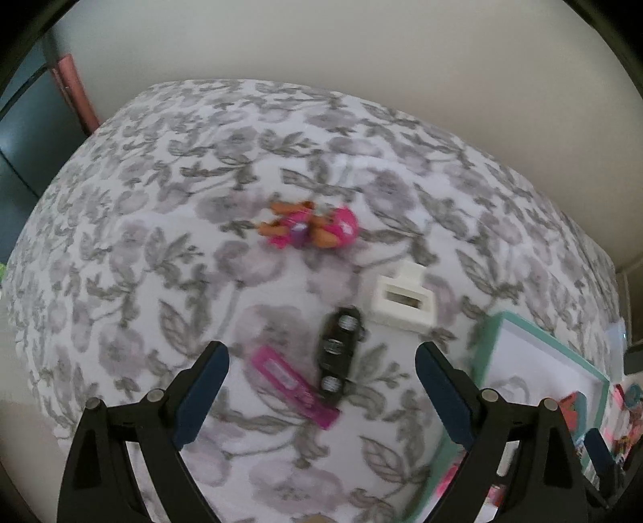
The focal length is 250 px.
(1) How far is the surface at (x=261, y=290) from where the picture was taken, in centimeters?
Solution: about 21 cm
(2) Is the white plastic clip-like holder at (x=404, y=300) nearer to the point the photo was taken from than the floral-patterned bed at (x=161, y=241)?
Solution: yes
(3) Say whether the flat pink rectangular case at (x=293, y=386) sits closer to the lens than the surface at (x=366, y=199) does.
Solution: yes
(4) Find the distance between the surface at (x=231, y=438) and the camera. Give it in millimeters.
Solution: about 159 mm
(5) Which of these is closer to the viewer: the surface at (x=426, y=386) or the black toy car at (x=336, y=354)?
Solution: the surface at (x=426, y=386)
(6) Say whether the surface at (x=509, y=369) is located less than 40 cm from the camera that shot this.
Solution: yes
